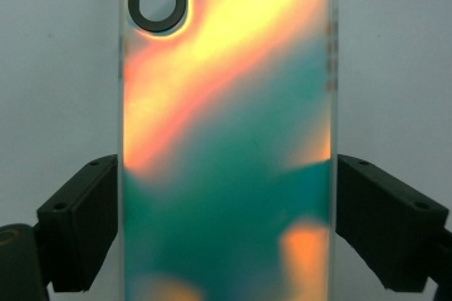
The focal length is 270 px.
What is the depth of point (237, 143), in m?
0.079
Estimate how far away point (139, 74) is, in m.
0.080
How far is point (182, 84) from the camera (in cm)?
7.9
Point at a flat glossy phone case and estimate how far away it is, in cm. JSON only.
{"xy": [227, 156], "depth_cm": 7.9}
